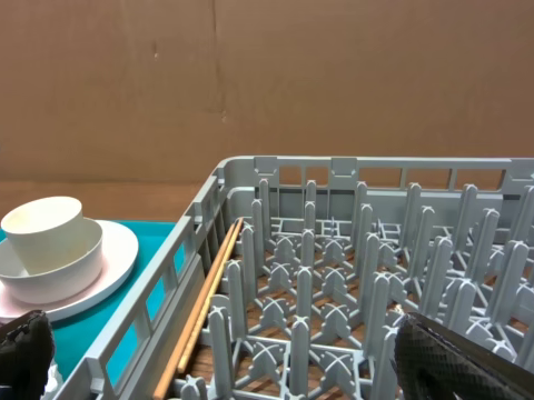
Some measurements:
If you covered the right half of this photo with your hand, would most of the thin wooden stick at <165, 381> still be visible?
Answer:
yes
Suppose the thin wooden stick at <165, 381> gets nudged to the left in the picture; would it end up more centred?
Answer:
no
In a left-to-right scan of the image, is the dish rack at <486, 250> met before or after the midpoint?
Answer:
after
